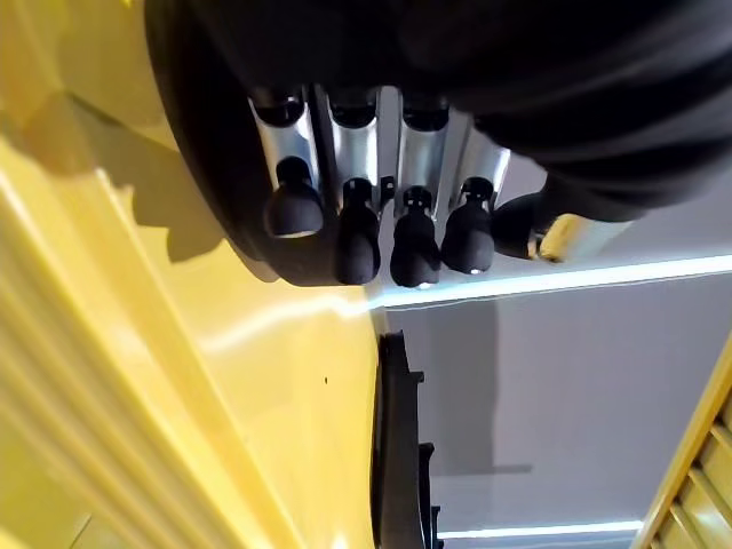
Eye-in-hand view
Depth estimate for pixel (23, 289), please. Around 7.5 cm.
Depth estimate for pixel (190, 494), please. Around 10.5 cm.
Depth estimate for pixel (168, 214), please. Around 10.2 cm.
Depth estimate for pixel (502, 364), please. Around 98.0 cm.
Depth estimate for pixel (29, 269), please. Around 7.4 cm.
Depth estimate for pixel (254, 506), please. Around 13.1 cm.
